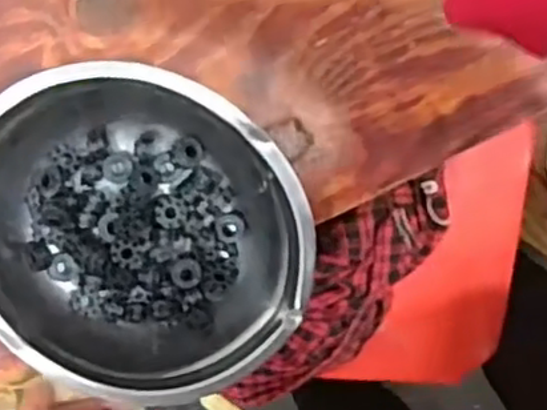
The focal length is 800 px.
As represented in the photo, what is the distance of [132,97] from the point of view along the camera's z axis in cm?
51.3

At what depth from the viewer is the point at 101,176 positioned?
50.6 cm

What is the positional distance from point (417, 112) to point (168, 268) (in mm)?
186

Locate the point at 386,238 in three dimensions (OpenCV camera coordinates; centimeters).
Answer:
(9.1, 3.0, 68.7)

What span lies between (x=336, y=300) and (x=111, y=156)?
0.27 m

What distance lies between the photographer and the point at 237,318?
52.6 cm

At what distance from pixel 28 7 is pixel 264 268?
21.8cm

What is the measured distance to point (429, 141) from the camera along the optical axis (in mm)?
551

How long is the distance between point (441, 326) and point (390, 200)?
0.650ft

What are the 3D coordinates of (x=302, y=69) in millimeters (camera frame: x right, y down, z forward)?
(16, -82, 527)

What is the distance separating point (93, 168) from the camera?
1.633 feet

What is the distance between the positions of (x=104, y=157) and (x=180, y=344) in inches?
5.10

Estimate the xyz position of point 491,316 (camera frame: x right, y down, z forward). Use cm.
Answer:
(21.6, 11.5, 85.0)

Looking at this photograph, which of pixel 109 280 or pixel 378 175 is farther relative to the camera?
pixel 378 175

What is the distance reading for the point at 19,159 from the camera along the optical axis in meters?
0.49

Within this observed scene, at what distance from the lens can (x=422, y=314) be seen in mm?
824

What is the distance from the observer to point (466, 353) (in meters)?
0.84

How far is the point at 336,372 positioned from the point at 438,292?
129 millimetres

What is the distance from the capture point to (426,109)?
54.6 cm
